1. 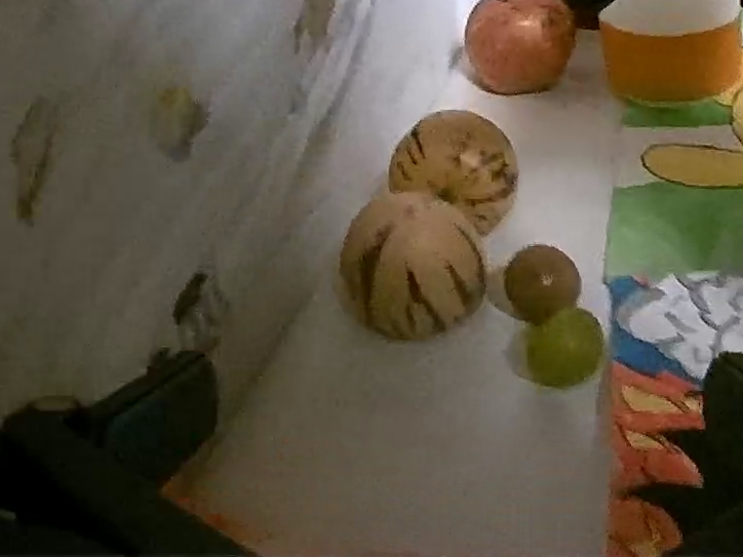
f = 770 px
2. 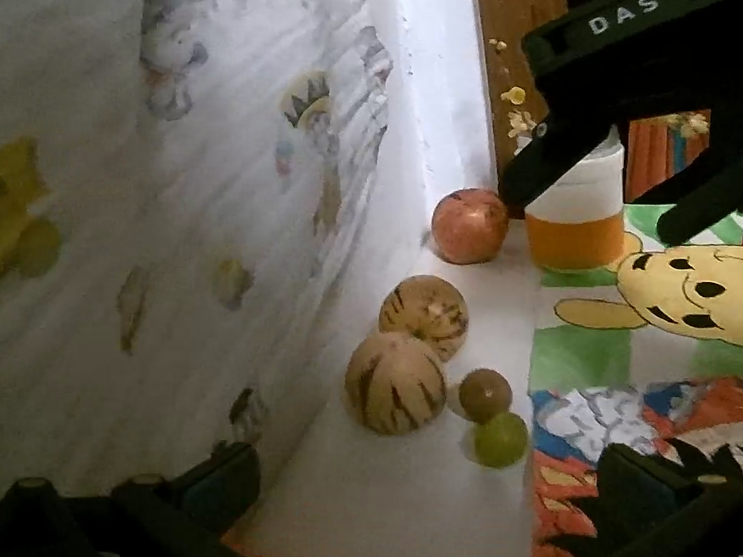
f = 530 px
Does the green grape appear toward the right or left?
right
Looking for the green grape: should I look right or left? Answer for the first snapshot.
right
